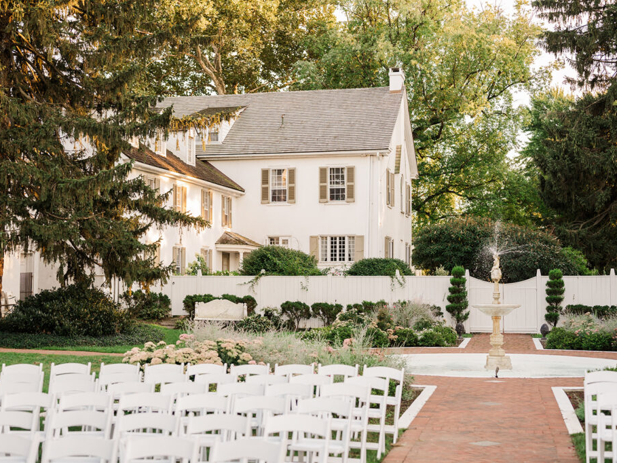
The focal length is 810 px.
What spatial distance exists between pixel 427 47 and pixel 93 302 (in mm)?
27630

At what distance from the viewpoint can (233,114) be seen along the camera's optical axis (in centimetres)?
2336

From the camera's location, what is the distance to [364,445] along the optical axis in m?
8.24

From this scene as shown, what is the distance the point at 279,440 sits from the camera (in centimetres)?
773

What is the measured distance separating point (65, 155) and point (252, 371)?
12.8m

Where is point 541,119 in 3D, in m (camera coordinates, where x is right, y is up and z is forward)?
(11.89, 5.70, 41.61)

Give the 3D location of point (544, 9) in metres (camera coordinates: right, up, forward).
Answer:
(10.39, 9.75, 35.83)

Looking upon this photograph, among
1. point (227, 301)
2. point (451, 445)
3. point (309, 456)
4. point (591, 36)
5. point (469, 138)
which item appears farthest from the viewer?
point (469, 138)

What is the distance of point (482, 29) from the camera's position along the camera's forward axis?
145 feet

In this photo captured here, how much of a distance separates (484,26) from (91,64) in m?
28.7

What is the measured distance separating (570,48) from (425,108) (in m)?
10.5

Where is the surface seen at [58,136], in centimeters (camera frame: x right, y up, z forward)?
(-656, 250, 2113)

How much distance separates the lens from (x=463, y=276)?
2688 cm

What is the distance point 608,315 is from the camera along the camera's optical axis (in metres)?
25.7

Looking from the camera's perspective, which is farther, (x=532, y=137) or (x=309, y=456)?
(x=532, y=137)

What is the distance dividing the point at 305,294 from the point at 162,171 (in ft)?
22.6

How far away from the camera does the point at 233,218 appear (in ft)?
120

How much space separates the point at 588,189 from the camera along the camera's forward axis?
34.4m

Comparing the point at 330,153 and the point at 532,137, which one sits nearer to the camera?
the point at 330,153

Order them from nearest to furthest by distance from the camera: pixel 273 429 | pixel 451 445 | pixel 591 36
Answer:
pixel 273 429
pixel 451 445
pixel 591 36

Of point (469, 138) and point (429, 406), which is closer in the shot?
point (429, 406)

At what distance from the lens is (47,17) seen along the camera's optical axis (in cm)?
2004

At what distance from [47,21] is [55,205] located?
4.61m
